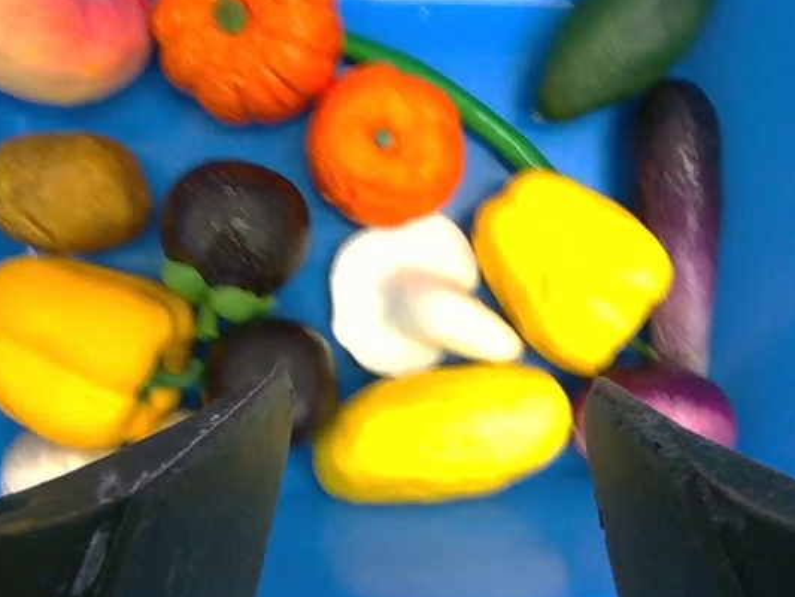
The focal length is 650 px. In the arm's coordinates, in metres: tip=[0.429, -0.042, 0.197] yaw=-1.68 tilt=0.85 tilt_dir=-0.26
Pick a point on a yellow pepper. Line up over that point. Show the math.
Yellow pepper: pixel (572, 257)
Going straight down, the gripper lands at: (389, 336)
Error right in the picture ≈ 0.075 m
Error up in the picture ≈ 0.035 m
Picture right, in the arm's axes = (cos(yaw), sin(yaw)) = (cos(-1.68), sin(-1.68)) = (-0.109, -0.994)
Picture up, in the arm's axes = (-sin(yaw), cos(yaw)) = (0.994, -0.109)
Move = error right × picture right + error up × picture up = 0.075 × (-0.109, -0.994) + 0.035 × (0.994, -0.109) = (0.027, -0.078) m
New position = tip + move = (0.429, -0.042) + (0.027, -0.078) = (0.456, -0.120) m
Distance to move = √(0.027² + (-0.078)²) = 0.083 m
Lined up before the move (within 0.02 m)? 0.083 ≥ 0.02, so no
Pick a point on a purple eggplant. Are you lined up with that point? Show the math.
Purple eggplant: pixel (676, 120)
Going straight down, the gripper lands at: (389, 336)
Error right in the picture ≈ 0.133 m
Error up in the picture ≈ 0.101 m
Picture right, in the arm's axes = (cos(yaw), sin(yaw)) = (cos(-1.68), sin(-1.68)) = (-0.109, -0.994)
Picture up, in the arm's axes = (-sin(yaw), cos(yaw)) = (0.994, -0.109)
Move = error right × picture right + error up × picture up = 0.133 × (-0.109, -0.994) + 0.101 × (0.994, -0.109) = (0.086, -0.143) m
New position = tip + move = (0.429, -0.042) + (0.086, -0.143) = (0.515, -0.185) m
Distance to move = √(0.086² + (-0.143)²) = 0.167 m
Lined up (within 0.02 m)? 0.167 ≥ 0.02, so no
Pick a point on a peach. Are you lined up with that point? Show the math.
Peach: pixel (30, 8)
Going straight down, the gripper lands at: (389, 336)
Error right in the picture ≈ -0.132 m
Error up in the picture ≈ 0.124 m
Picture right, in the arm's axes = (cos(yaw), sin(yaw)) = (cos(-1.68), sin(-1.68)) = (-0.109, -0.994)
Picture up, in the arm's axes = (-sin(yaw), cos(yaw)) = (0.994, -0.109)
Move = error right × picture right + error up × picture up = -0.132 × (-0.109, -0.994) + 0.124 × (0.994, -0.109) = (0.138, 0.118) m
New position = tip + move = (0.429, -0.042) + (0.138, 0.118) = (0.567, 0.076) m
Distance to move = √(0.138² + 0.118²) = 0.182 m
Lined up (within 0.02 m)? 0.182 ≥ 0.02, so no
